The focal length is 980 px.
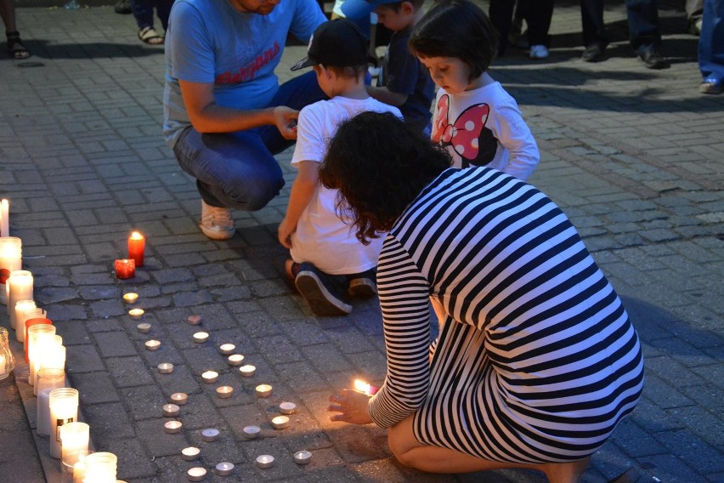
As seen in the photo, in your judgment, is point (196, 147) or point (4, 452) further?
point (196, 147)

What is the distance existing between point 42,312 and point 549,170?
340 cm

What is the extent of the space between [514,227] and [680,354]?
1625mm

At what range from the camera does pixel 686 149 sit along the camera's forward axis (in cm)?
656

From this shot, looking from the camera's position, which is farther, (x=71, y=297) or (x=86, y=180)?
(x=86, y=180)

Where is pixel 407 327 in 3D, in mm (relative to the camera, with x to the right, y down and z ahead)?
(131, 249, 2840)

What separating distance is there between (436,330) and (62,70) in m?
5.22

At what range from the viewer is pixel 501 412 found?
9.15ft

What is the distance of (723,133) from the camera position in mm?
6949

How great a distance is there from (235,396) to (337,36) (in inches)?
62.1

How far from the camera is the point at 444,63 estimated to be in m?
3.82

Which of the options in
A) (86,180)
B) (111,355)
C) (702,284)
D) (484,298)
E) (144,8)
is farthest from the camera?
(144,8)

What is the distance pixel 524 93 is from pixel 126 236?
404 centimetres

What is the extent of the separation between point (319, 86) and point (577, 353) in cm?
248

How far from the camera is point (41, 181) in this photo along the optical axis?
18.5ft

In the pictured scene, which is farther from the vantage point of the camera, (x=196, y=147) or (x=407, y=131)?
(x=196, y=147)

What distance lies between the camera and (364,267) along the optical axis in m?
4.36

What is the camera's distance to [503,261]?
266 cm

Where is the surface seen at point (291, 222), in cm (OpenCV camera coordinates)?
(-31, -8, 437)

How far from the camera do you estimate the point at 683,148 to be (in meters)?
6.57

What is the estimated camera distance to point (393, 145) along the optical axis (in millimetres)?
2791

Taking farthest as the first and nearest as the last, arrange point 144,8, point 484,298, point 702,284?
point 144,8 > point 702,284 > point 484,298

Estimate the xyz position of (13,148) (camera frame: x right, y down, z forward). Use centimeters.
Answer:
(-219, -58, 616)
